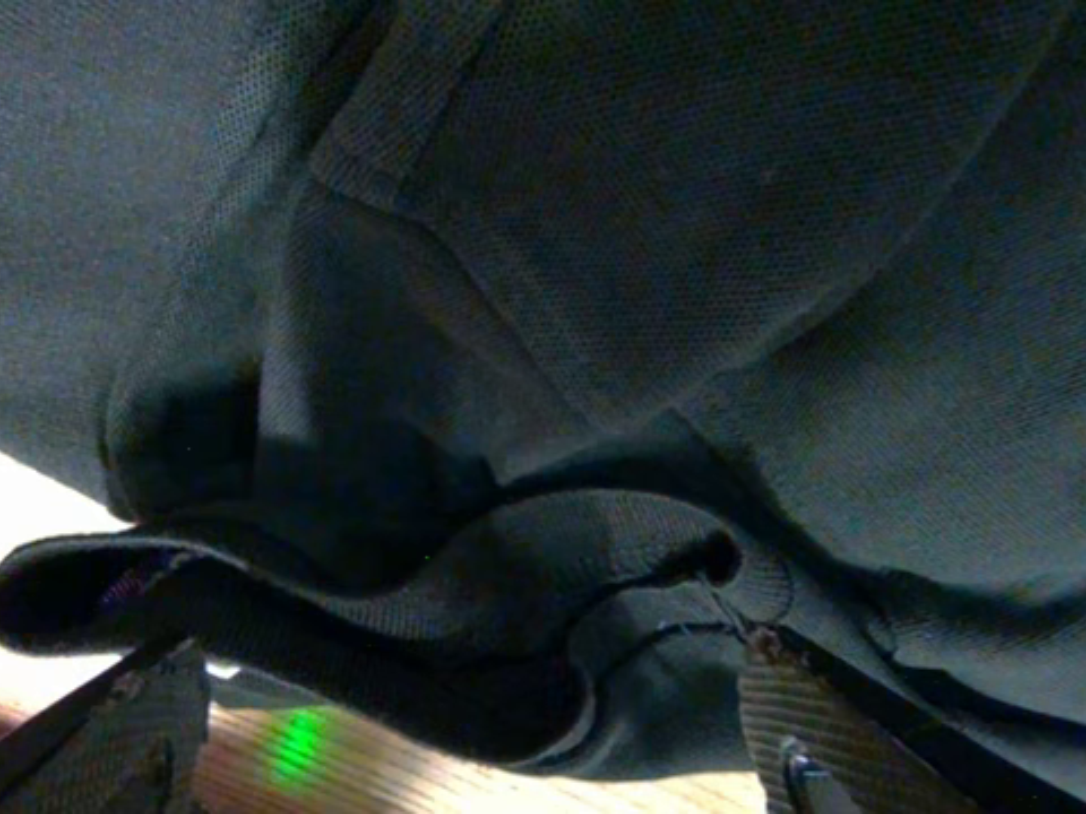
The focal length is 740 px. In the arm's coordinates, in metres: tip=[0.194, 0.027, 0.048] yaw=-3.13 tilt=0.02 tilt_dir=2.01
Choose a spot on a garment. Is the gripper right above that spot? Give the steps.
Garment: at (609, 331)
Spot straight below the gripper: (468, 532)
Gap right in the picture ≈ 0.019 m
Gap up in the picture ≈ 0.038 m
Picture right, in the arm's axes = (cos(yaw), sin(yaw)) = (cos(-3.13), sin(-3.13)) = (-1.000, -0.012)
Picture up, in the arm's axes = (-sin(yaw), cos(yaw)) = (0.012, -1.000)
Move = gap right × picture right + gap up × picture up = 0.019 × (-1.000, -0.012) + 0.038 × (0.012, -1.000) = (-0.019, -0.038) m
Goal = tip + move = (0.194, 0.027) + (-0.019, -0.038) = (0.175, -0.011) m
Distance to move = √((-0.019)² + (-0.038)²) = 0.042 m
Lined up (within 0.02 m)? 0.042 ≥ 0.02, so no
